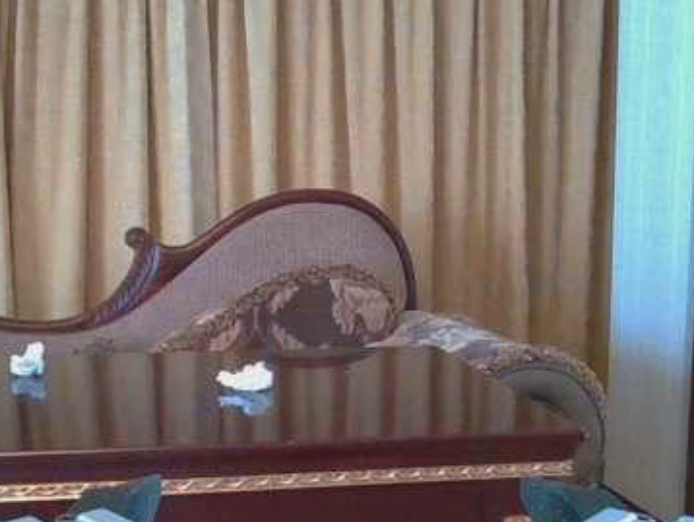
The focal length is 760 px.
Input: From the camera, how far is the surface at 305,41?
Output: I'd estimate 2.79 m.
Input: Can you tell how far the surface at 599,103 is from the camera?
Output: The camera is 2.98 m from the surface at 599,103.
Input: Which is nearer to us in this shot, the surface at 198,123 or the surface at 51,422?
Output: The surface at 51,422, I think.
Input: Tell me how far into the scene the surface at 320,165 sits, measured from the camera.
Output: It's 2.81 m away.
Input: What is the depth value of the surface at 375,33?
Output: Somewhere near 2.82 m.
Input: Depth estimate for the surface at 142,26, please.
Output: I'd estimate 2.63 m.
Input: In three-dimensional space, how far apart are the surface at 51,422 and the surface at 375,33?
Output: I'd say 2.38 m.
Input: I'm wondering how far the surface at 305,41 is from the surface at 320,165.
Output: Approximately 0.45 m.
